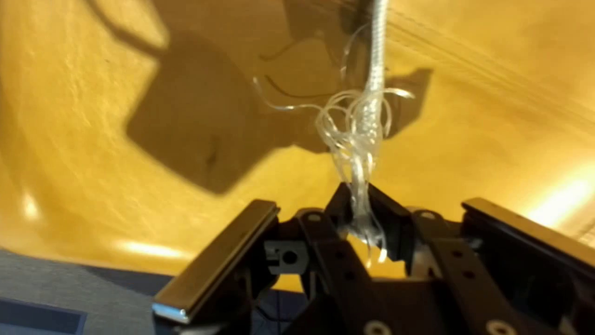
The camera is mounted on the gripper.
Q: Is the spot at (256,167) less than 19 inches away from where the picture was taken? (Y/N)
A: Y
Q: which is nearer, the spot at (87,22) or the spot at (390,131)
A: the spot at (87,22)
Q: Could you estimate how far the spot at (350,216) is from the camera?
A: 6.0 inches
